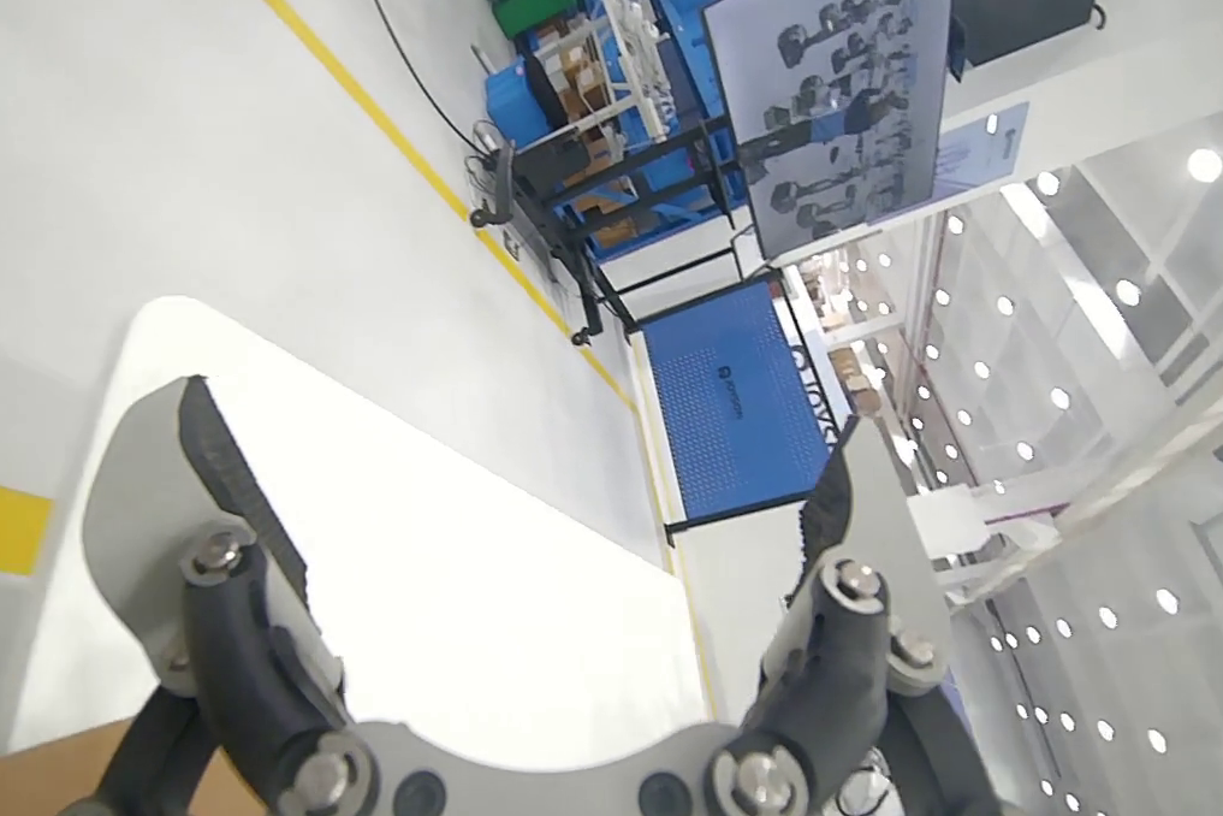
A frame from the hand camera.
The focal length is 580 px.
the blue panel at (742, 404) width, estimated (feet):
3.0
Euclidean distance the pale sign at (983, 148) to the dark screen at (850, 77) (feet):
5.1
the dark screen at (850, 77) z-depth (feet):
6.8
